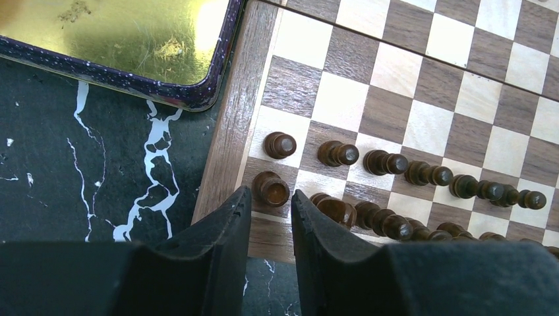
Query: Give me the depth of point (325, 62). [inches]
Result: roughly 6.6 in
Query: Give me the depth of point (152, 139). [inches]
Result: roughly 7.0 in
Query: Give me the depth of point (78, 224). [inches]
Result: roughly 6.7 in
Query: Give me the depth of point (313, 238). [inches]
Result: roughly 3.2 in
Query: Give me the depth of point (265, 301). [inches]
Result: roughly 7.5 in
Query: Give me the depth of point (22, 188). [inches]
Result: roughly 6.5 in
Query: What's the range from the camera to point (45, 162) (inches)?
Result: roughly 6.6 in
